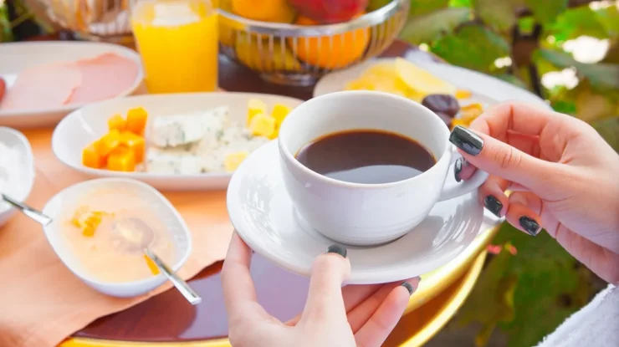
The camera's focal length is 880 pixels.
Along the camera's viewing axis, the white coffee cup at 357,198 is 52 cm out.
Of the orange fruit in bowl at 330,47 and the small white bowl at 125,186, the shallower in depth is the small white bowl.
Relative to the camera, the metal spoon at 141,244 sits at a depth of 62 cm.
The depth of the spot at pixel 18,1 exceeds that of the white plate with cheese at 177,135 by 27 cm.
